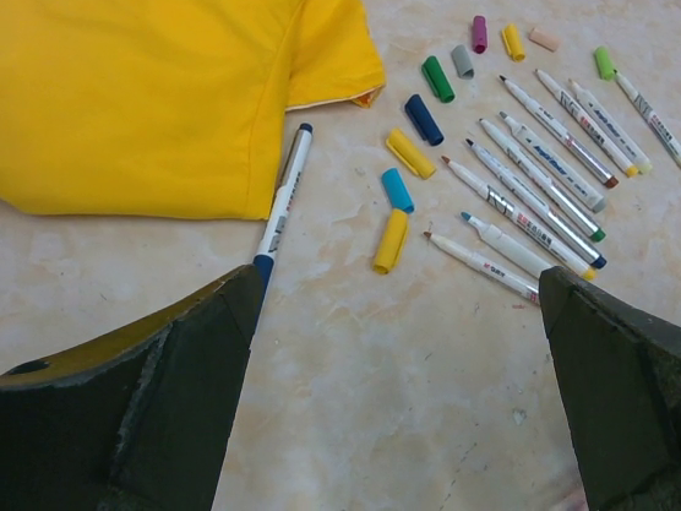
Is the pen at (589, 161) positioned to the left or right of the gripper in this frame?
Right.
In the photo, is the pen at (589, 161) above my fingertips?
Yes.
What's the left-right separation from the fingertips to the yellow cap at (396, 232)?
Left by 0.3 centimeters.
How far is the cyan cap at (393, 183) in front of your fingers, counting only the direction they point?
13.6 centimeters.
